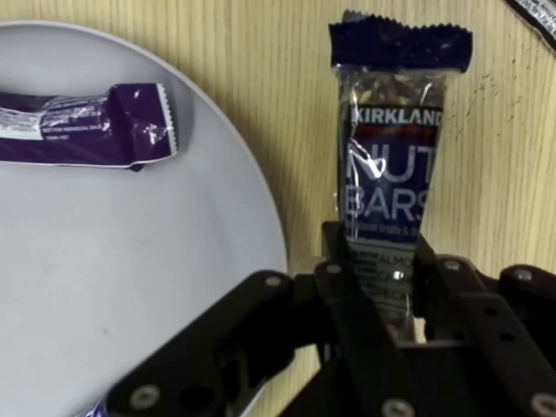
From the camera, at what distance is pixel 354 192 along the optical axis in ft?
0.453

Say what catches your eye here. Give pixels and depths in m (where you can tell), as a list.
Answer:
- slim navy-and-clear plastic-wrapped nut bar (390, 179)
- round grey plate (91, 242): 0.243 m
- purple-wrapped bar (34, 124): 0.202 m

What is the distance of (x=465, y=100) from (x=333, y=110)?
66mm

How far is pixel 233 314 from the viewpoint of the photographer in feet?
0.346

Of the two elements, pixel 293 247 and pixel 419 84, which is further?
pixel 293 247

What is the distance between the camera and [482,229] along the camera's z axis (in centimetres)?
21.7

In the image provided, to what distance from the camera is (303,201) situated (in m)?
0.227

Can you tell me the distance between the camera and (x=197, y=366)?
0.289 ft

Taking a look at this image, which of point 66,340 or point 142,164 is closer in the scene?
point 142,164

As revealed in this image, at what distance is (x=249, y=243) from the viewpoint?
0.749ft

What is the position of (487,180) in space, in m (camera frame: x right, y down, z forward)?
(0.107, -0.014, 0.213)

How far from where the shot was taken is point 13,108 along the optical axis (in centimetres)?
21.2

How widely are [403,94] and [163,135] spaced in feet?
0.423

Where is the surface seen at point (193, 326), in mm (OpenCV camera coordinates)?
(-20, 28, 101)

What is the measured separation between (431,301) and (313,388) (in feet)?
0.188

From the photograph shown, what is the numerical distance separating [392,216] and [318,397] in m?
0.071

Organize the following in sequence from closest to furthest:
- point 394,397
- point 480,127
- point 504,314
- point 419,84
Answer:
point 394,397, point 504,314, point 419,84, point 480,127

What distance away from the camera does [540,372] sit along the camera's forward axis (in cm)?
7.5
